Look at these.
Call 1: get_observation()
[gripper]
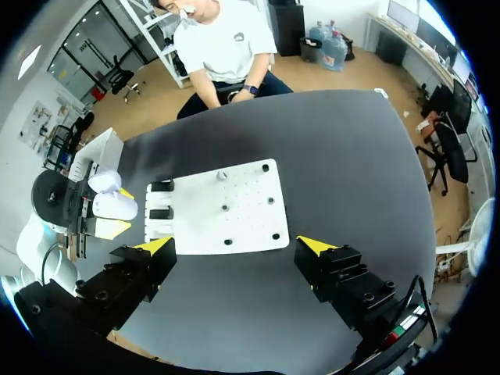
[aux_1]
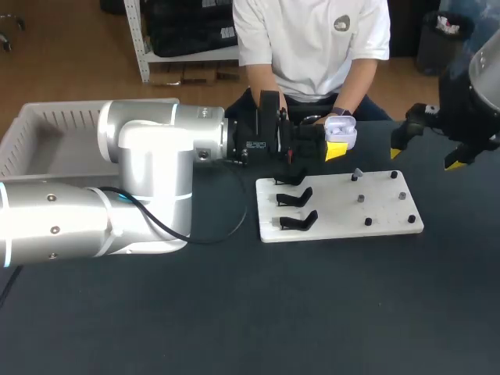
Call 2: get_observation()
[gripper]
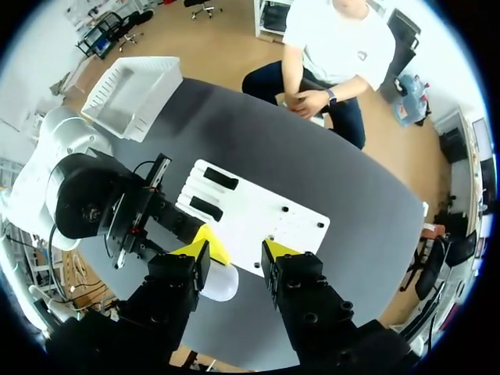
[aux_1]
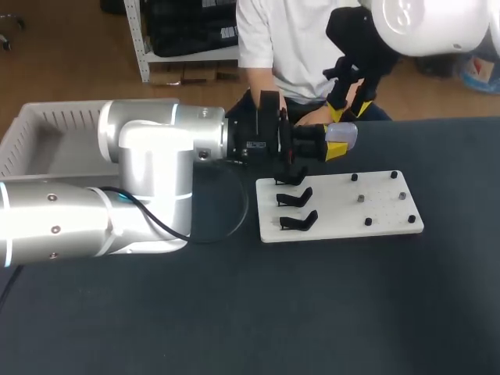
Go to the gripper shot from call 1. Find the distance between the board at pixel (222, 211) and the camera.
It's 29.1cm away.
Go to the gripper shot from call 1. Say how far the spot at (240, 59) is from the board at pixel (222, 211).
Somewhere around 75.5cm.
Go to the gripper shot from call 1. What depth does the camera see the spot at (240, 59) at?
Somewhere near 65.7cm.
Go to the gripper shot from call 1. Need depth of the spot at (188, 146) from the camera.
Its depth is about 37.3cm.
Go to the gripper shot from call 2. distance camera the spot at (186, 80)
About 38.0cm from the camera.
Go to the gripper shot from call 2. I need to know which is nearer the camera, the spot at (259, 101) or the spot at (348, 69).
Pretty sure it's the spot at (259, 101).
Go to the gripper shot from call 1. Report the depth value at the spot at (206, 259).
Roughly 27.3cm from the viewpoint.
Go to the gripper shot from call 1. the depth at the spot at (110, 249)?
Approximately 33.8cm.
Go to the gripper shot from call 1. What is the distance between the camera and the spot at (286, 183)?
I'd say 28.7cm.
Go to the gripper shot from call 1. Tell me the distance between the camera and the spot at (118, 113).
It's roughly 209.8cm from the lens.
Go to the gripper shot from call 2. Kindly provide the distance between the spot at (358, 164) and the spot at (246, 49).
Best guess: 169.9cm.
